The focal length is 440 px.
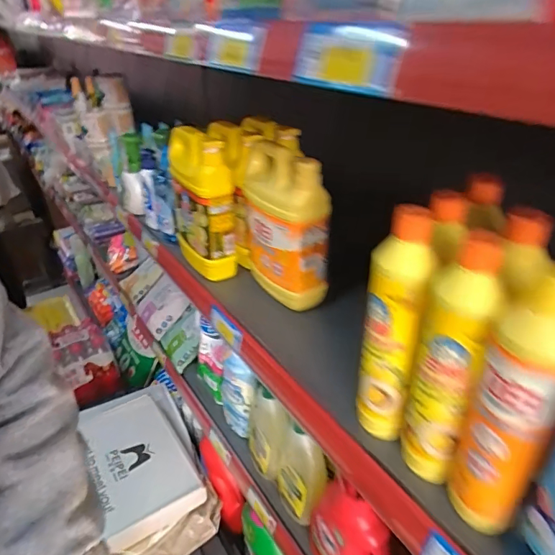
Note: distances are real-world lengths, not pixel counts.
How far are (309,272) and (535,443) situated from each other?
0.348 m

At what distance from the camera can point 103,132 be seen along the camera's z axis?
3.913ft

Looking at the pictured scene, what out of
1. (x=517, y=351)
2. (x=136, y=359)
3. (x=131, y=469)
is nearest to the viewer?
(x=517, y=351)

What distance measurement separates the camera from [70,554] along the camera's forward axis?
30.9 centimetres

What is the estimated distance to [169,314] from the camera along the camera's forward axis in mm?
1216

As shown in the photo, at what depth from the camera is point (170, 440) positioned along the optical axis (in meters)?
1.136

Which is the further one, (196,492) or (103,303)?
(103,303)

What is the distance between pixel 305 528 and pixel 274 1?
760mm

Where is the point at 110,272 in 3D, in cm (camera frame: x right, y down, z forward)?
(-58.2, -1.9, 152.8)

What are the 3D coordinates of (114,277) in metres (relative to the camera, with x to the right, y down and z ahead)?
(-0.557, 0.001, 1.501)

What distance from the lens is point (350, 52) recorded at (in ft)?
0.908

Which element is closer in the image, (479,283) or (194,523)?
(479,283)

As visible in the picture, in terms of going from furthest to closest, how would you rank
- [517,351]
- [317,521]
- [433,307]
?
[317,521] → [433,307] → [517,351]

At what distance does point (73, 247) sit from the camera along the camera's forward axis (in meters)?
2.153

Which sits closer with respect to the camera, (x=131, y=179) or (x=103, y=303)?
(x=131, y=179)

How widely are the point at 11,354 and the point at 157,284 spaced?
96.9 centimetres

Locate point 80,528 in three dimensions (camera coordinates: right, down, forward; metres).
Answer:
(-0.147, 0.188, 0.328)

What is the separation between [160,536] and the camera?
0.990 meters

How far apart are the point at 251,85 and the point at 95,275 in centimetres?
145.1

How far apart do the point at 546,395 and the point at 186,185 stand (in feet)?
1.804

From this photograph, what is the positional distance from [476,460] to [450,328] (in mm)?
109

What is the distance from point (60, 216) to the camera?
2.540 m

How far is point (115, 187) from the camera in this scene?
43.50 inches
